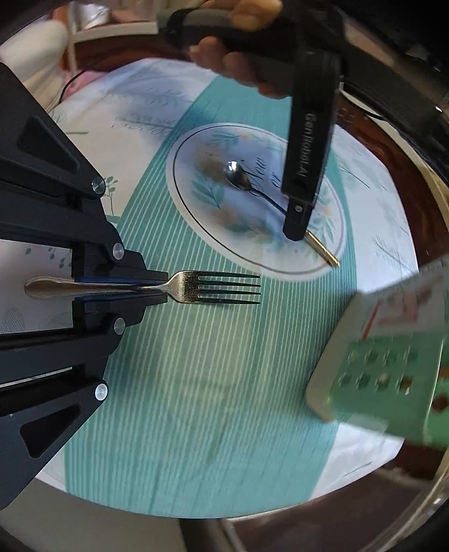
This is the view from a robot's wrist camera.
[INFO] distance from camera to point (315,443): 10.6cm
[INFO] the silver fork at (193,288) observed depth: 11.3cm
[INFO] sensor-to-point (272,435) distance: 10.2cm
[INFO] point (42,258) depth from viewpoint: 9.4cm
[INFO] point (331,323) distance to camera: 13.1cm
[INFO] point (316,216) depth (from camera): 15.3cm
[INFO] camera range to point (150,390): 9.4cm
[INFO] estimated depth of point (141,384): 9.4cm
